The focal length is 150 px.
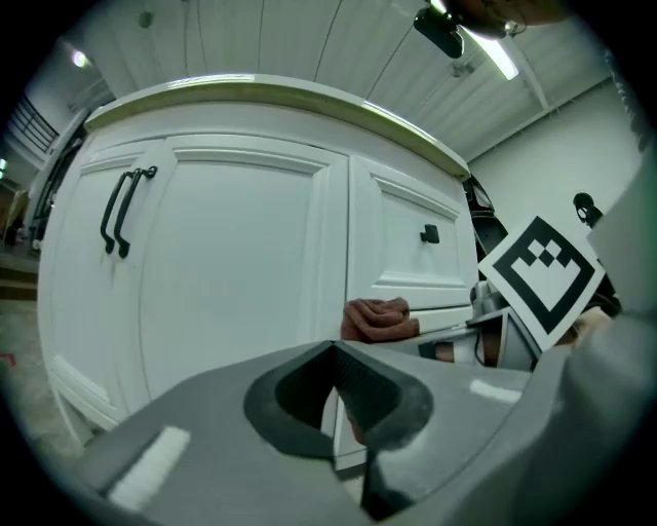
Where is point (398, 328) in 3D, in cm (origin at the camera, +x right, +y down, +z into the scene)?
(5.8, 5.4, 11.7)

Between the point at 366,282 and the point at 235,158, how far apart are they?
23.2 centimetres

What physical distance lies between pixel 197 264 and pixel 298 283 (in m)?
0.112

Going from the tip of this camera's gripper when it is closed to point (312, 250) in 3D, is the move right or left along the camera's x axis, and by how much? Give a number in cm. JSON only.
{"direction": "left", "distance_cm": 2.6}

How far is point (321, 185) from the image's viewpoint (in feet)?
0.616

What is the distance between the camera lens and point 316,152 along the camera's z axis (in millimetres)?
192

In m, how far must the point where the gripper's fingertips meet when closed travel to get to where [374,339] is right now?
0.035

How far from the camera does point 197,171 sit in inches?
5.70

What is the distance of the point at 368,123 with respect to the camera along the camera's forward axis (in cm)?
22.4

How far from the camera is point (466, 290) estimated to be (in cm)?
24.7

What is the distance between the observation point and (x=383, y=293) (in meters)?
0.187

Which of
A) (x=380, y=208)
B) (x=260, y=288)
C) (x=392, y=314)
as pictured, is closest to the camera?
(x=392, y=314)

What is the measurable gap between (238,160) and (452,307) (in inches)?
15.95

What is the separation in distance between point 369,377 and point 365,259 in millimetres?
138

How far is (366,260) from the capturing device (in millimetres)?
188

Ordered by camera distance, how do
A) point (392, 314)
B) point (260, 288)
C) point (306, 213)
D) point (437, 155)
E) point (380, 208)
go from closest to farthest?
1. point (392, 314)
2. point (260, 288)
3. point (306, 213)
4. point (380, 208)
5. point (437, 155)

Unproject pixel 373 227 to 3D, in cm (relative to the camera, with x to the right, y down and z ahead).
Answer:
(5.9, -4.8, 19.7)

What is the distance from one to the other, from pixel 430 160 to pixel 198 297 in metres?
0.482

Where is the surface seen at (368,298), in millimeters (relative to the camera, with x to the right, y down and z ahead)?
(47, 42, 180)

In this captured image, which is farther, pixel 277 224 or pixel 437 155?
pixel 437 155

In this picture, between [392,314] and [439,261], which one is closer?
[392,314]

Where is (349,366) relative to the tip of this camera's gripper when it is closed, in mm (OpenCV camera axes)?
(5, 10, -25)

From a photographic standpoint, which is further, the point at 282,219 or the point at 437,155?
the point at 437,155

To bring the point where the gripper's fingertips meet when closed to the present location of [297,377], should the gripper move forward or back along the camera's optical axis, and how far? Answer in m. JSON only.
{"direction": "back", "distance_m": 0.042}

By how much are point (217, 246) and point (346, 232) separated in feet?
0.489

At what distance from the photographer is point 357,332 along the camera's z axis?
134mm

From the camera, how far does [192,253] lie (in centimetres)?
13.5
